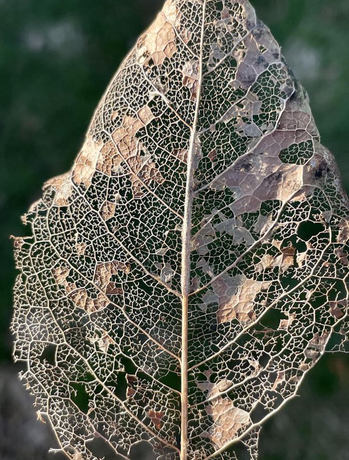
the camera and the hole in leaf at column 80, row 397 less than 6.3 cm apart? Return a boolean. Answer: False
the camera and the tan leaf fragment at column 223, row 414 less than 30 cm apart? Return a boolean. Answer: True
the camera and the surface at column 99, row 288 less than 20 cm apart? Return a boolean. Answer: True
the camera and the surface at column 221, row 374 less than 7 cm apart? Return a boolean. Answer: False
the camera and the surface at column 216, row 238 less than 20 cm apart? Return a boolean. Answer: True
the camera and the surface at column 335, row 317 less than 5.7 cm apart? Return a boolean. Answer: False
